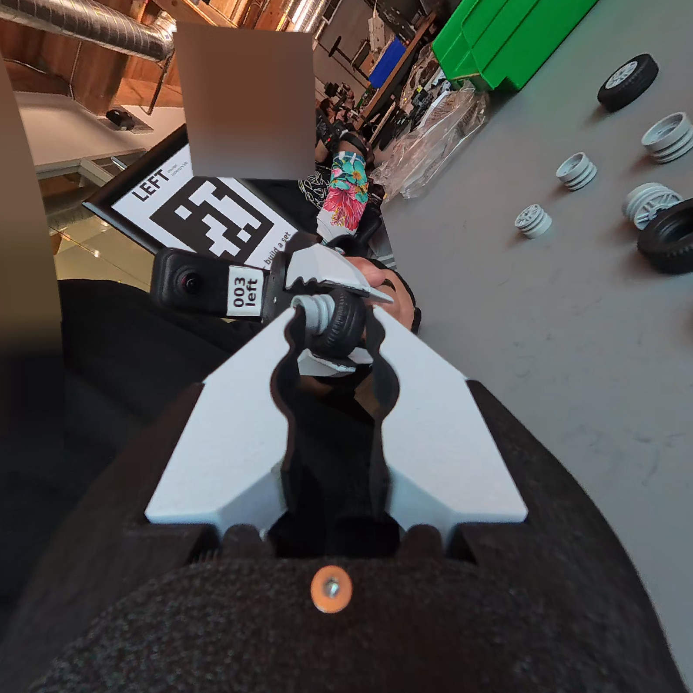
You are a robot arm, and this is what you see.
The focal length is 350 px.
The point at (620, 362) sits 150 mm from the camera.
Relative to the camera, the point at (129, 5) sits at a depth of 3058 mm.
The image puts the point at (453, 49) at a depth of 543 mm.
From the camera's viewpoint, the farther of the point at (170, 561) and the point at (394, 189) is the point at (394, 189).
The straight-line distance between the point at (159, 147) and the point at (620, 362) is 681 mm.
